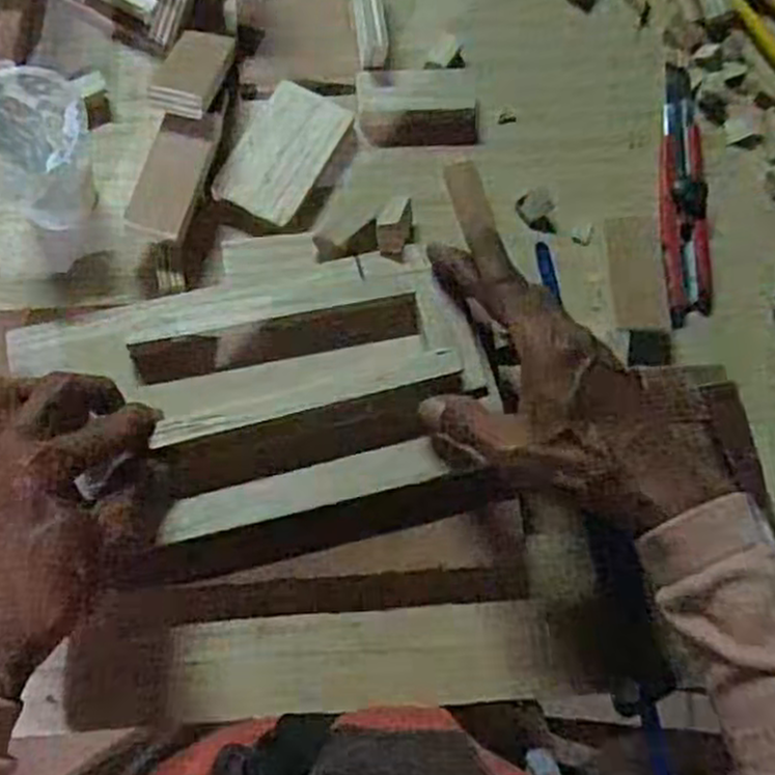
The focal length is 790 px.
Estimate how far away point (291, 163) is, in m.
0.51
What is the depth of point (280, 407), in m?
0.41
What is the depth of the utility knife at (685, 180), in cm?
52.2
